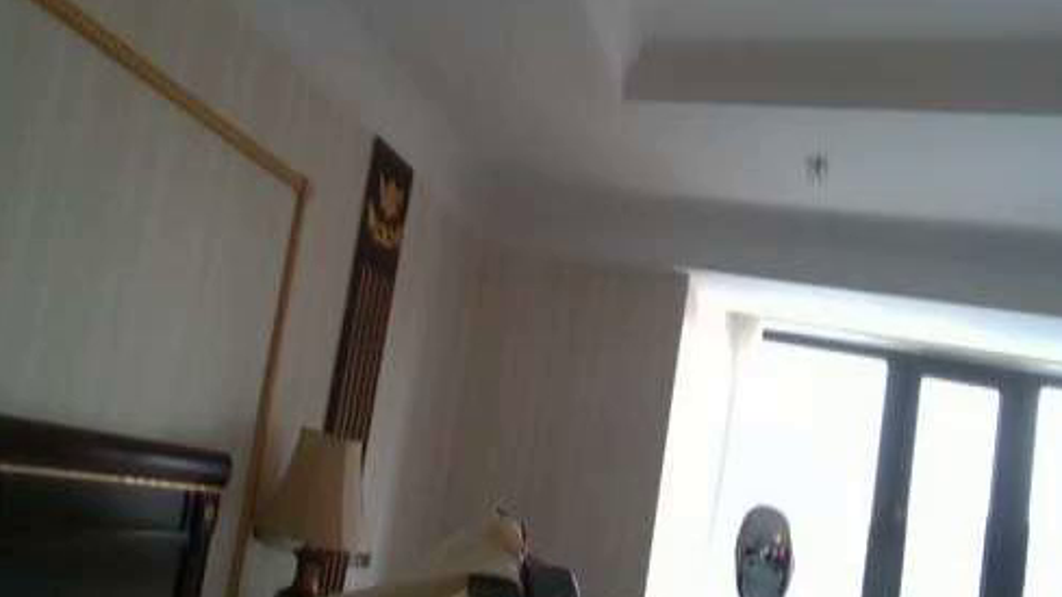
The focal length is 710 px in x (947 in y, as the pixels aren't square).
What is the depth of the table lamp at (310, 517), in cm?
257.7
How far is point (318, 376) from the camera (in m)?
2.856
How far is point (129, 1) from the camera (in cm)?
194.7
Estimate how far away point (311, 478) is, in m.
2.502
